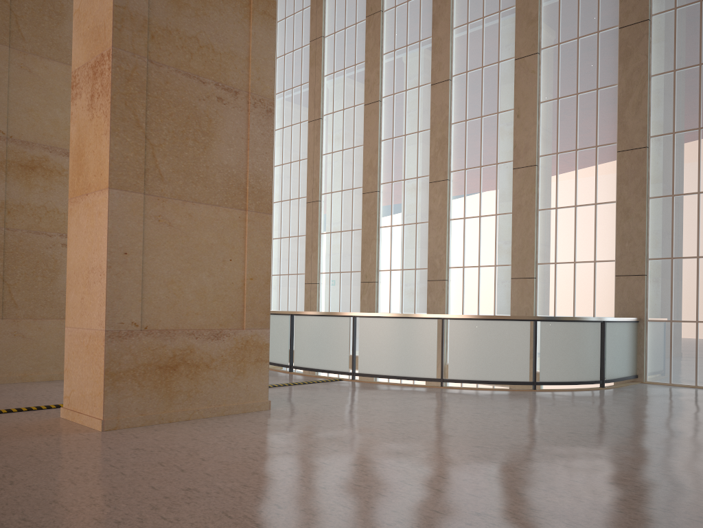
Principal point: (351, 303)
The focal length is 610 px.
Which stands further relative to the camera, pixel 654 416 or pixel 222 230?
pixel 654 416

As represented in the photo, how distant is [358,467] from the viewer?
278 inches

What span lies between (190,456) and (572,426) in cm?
609

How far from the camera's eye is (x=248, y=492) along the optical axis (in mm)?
5989

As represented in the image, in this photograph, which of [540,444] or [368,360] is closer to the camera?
[540,444]

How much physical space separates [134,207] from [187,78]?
7.75 feet

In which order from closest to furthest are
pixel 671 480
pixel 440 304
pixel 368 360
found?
pixel 671 480 < pixel 368 360 < pixel 440 304

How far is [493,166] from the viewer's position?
20084mm

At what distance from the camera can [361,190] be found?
24248 millimetres

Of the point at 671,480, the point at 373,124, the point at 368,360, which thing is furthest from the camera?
the point at 373,124

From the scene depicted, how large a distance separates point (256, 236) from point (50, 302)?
22.4 feet

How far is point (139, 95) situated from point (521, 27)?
47.5ft

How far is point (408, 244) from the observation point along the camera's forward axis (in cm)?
2251

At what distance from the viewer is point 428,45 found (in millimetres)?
22094

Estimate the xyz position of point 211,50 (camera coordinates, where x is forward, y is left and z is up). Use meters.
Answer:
(10.09, 2.33, 4.20)

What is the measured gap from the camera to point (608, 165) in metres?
17.5

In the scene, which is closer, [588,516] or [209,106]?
[588,516]

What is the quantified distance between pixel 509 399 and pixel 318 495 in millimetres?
7797

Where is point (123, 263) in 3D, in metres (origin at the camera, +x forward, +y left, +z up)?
(8.99, 3.38, 0.59)

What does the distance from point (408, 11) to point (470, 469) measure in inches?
801

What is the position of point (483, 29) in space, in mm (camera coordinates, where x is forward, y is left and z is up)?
(20436, -4446, 9227)

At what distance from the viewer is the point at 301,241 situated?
2669 cm

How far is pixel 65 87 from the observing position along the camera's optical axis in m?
14.8
